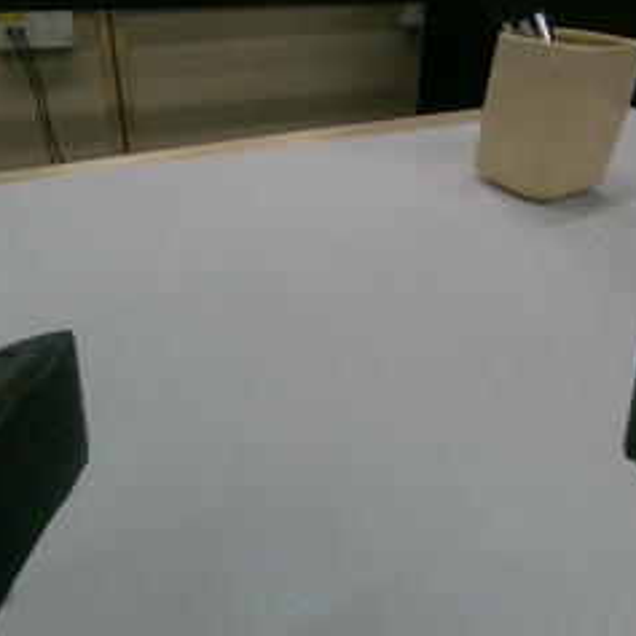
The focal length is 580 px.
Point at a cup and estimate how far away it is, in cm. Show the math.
Location: (559, 84)
Edge pixels: (487, 98), (621, 128)
Span in the image = √((621 − 487)² + (128 − 98)²) = 137 px
Actual span ≈ 9.8 cm
Depth = focal length × actual span / span in the image = 580 × 9.8 / 137 = 41.5 cm
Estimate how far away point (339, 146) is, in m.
0.531
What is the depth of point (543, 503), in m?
0.208
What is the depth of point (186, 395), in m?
0.249
